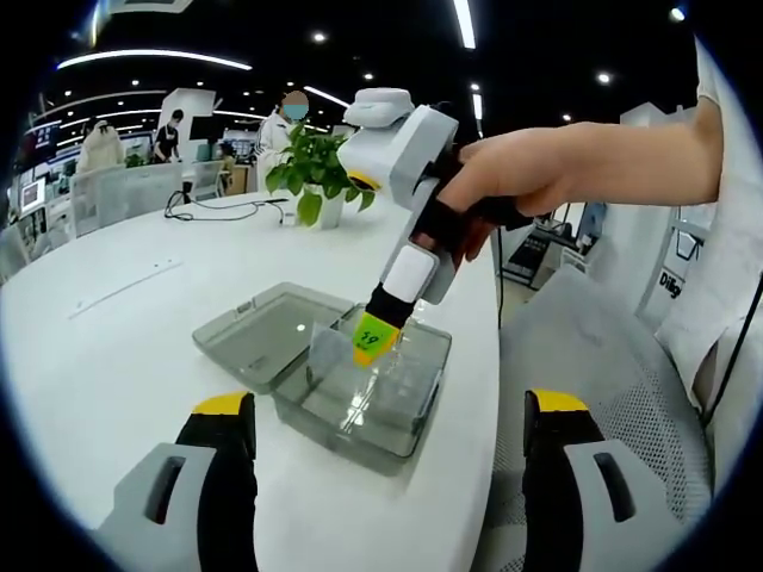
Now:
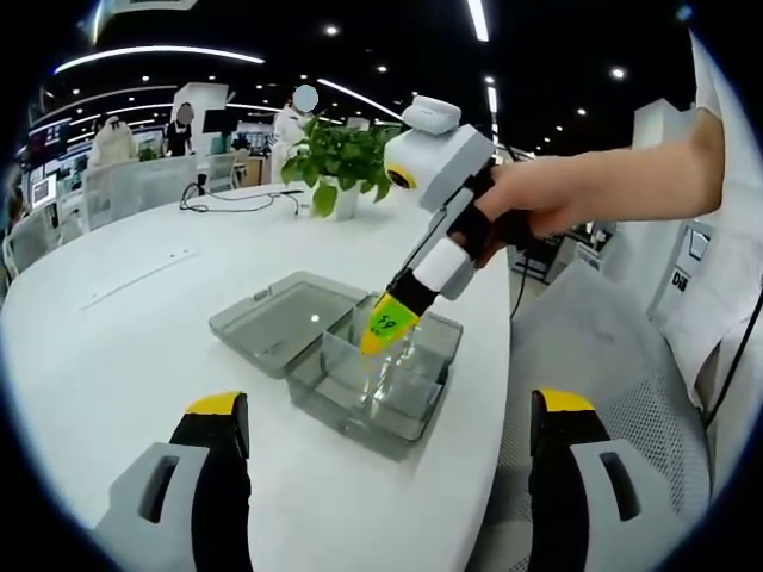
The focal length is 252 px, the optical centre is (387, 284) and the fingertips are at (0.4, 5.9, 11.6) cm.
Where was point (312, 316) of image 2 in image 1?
[298, 326]
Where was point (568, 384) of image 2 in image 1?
[560, 386]
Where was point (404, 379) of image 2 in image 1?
[393, 392]
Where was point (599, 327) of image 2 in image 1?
[587, 329]
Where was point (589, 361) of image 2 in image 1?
[580, 365]
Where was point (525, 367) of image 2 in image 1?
[515, 375]
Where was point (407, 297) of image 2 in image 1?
[383, 311]
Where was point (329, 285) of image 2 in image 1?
[314, 296]
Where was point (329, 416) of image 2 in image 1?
[317, 432]
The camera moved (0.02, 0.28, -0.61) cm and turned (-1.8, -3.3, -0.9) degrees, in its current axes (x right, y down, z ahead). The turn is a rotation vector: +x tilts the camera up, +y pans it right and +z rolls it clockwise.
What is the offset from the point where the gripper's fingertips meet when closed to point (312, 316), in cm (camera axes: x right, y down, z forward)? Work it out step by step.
Match in image 1: (298, 326)
Lens distortion: small
Without the rotation = (298, 326) rotated by (1.8, 3.3, 0.9) degrees = (314, 316)
Disparity in x = 314 - 312 = 2 px, too small to triangulate
Depth by eye ≈ 27.2 cm
Right of the camera ≈ -8.3 cm
Down from the camera ≈ 3.6 cm
From the fingertips = (right, down, depth) - fingertips = (-8.3, 3.6, 27.2) - (0.4, 5.9, 11.6) = (-8.7, -2.3, 15.6) cm
Between the fingers? no
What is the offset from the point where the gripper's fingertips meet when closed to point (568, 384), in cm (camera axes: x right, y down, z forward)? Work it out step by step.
Match in image 1: (560, 386)
Lens distortion: too large to triangulate
Depth by eye ≈ 20.1 cm
Right of the camera ≈ 19.3 cm
Down from the camera ≈ 10.7 cm
From the fingertips = (right, down, depth) - fingertips = (19.3, 10.7, 20.1) - (0.4, 5.9, 11.6) = (18.9, 4.8, 8.5) cm
Between the fingers? no
